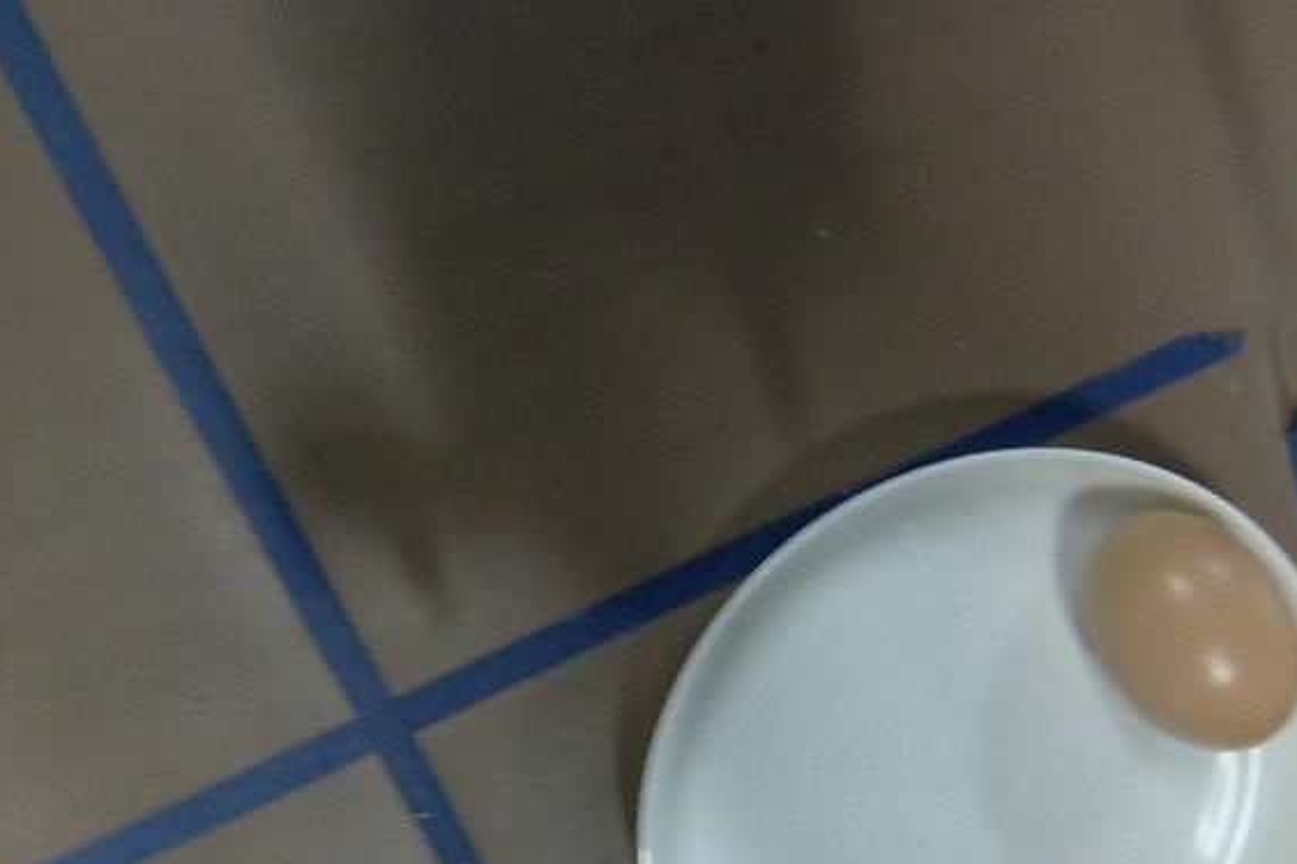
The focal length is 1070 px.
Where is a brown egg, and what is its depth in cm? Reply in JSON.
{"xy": [1192, 627], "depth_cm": 23.6}
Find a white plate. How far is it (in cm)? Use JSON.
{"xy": [894, 736], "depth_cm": 26.4}
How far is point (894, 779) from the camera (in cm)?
26.7
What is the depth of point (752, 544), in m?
0.251
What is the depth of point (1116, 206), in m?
0.243
